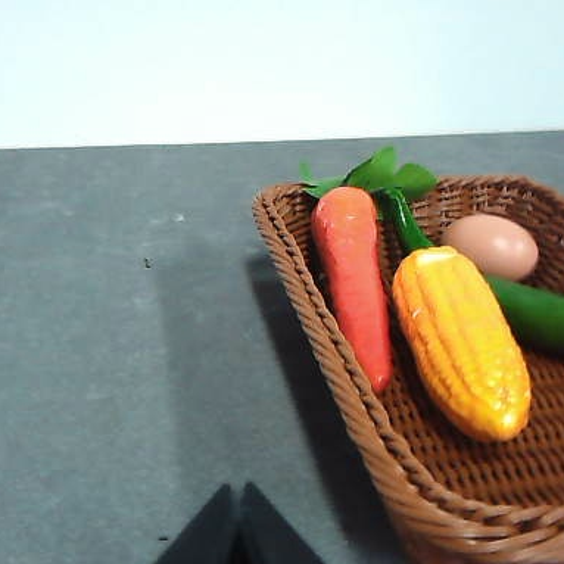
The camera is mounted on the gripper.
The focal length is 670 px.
Query: Drawing a vertical divider line midway between the carrot and the green pepper at (552, 317), which side of it is the green pepper at (552, 317) on, right or left?
A: right
B: left
Result: A: right
Query: Sweeping your eyes across from the left edge, would the corn be seen before or after the midpoint?
A: after
B: before
Result: A: after
Query: If a flashlight at the carrot were aimed straight at the egg at (491, 246), which way across the photo would its beam point, left or right?
A: right
B: left
Result: A: right
Query: If a tool must reach the corn from the side facing the green pepper at (552, 317), is that left or right, from the camera's view?
A: left
B: right
Result: B: right
Query: Measuring distance in pixels from the image's bottom edge, which of the corn or the egg at (491, 246) is closer?
A: the egg
B: the corn
Result: B: the corn
